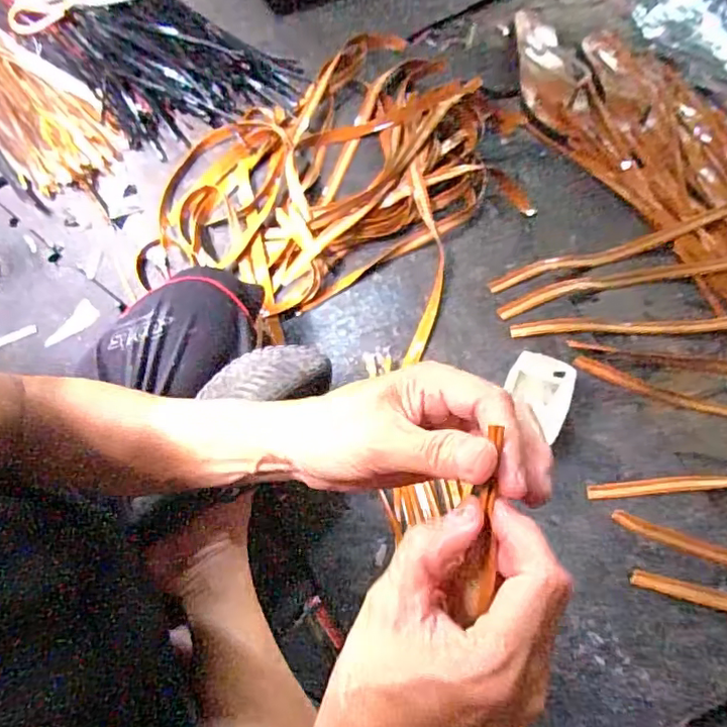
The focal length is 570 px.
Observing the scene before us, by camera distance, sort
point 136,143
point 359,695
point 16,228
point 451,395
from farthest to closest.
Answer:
point 136,143
point 16,228
point 451,395
point 359,695

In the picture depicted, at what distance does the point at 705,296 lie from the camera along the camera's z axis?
0.82 m

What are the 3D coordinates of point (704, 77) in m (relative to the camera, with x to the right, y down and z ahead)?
(0.506, -0.424, 0.999)

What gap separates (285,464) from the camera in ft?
1.04

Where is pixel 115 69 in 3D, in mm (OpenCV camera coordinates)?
(-384, -444, 896)

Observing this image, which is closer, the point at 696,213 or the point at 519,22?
the point at 696,213

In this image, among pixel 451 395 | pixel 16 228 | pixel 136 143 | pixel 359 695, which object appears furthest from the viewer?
pixel 136 143

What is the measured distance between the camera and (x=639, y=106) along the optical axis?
3.169ft

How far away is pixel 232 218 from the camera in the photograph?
79.5 cm

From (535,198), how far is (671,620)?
564 mm

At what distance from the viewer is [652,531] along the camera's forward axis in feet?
2.07

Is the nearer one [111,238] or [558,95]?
[111,238]

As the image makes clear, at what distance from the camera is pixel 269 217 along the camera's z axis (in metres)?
0.81

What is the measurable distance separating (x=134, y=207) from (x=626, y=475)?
725 millimetres

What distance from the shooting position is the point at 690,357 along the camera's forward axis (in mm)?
771

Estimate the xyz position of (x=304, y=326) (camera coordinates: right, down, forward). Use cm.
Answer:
(-7.9, -4.4, 73.3)

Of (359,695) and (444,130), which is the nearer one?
(359,695)

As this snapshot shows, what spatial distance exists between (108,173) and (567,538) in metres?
0.79

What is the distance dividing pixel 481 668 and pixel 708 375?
2.208 ft

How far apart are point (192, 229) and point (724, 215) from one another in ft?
2.36

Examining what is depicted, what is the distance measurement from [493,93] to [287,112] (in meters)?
0.31

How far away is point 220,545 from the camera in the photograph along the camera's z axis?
1.697 ft

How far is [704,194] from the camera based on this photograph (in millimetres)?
909
